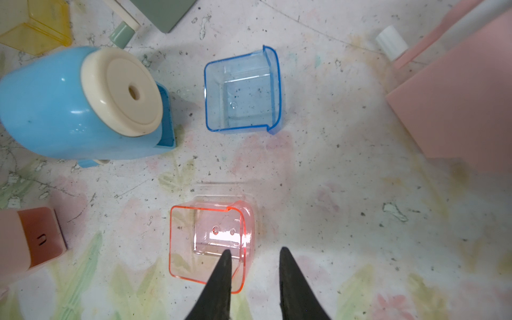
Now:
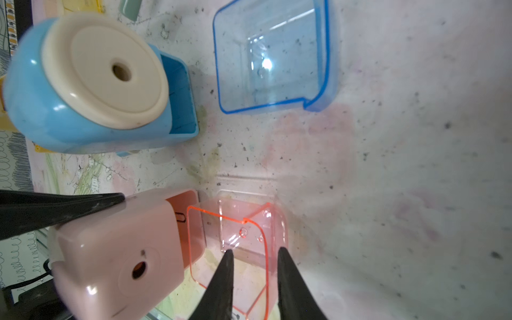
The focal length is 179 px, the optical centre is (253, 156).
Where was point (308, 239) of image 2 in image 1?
[266, 225]
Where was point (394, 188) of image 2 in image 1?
[316, 182]
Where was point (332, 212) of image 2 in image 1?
[282, 202]
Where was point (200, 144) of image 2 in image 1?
[175, 157]
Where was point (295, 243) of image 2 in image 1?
[257, 230]
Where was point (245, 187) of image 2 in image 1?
[217, 191]
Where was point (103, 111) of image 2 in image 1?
[122, 120]
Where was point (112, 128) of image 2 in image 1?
[121, 134]
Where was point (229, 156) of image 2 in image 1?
[204, 166]
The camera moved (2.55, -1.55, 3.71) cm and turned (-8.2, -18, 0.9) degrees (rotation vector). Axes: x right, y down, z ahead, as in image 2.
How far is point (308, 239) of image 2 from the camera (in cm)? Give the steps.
In image 1: (266, 225)
Lens distortion: small, but non-square pixels can throw off triangulation
Depth by eye ≈ 11.0 cm
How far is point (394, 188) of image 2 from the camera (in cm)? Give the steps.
In image 1: (316, 182)
Lens distortion: small
With the camera's turn undone = (316, 182) rotated by (8.2, 18, -0.9) degrees = (389, 157)
Shift in y = 157 - 188 = -31 px
Pixels from centre = 157 - 156 = 1 px
Depth = (focal length * move down - pixels from centre * move ahead) / shift = (179 * (-1.55) - 1 * 3.71) / (-31) = (-277.45 - 3.71) / (-31) = -281.16 / (-31) = 9.1 cm
